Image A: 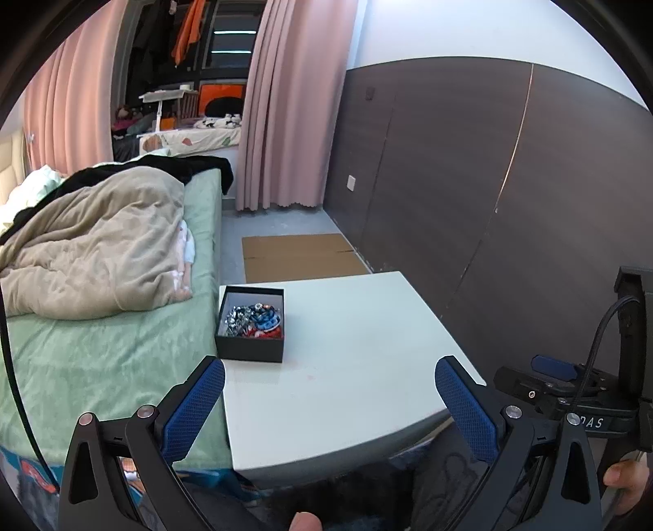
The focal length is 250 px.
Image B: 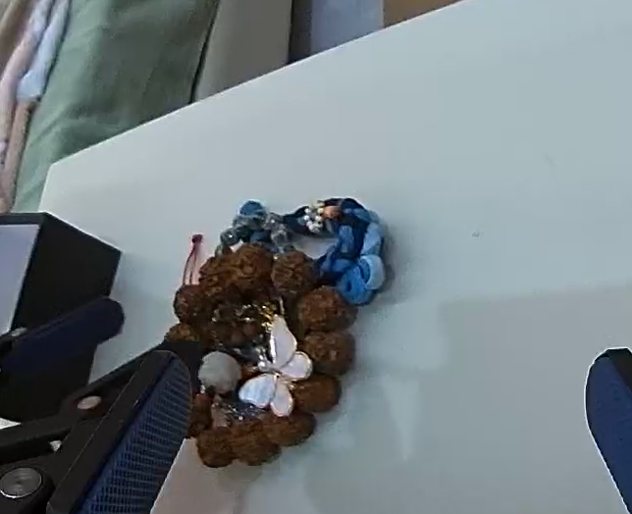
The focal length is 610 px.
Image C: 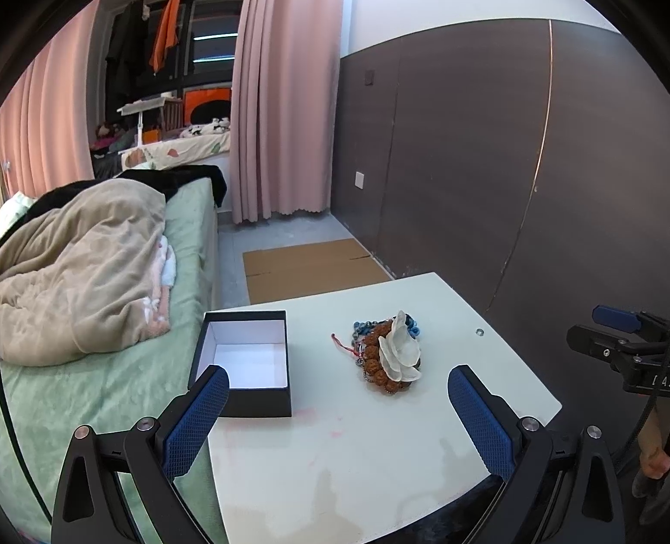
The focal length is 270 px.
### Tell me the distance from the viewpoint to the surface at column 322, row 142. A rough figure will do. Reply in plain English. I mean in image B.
Around 293 millimeters.

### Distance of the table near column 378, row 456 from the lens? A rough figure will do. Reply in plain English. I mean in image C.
It's about 221 millimeters away.

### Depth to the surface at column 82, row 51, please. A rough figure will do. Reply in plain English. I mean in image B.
It's about 537 millimeters away.

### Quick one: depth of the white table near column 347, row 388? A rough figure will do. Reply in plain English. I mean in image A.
Roughly 364 millimeters.

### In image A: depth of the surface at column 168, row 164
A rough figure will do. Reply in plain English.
965 millimeters, roughly.

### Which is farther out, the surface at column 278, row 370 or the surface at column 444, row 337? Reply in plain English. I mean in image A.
The more distant is the surface at column 444, row 337.

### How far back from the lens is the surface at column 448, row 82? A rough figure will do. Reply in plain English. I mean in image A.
I'd say 669 millimeters.

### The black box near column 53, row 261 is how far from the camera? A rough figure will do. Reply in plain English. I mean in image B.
That's 314 millimeters.

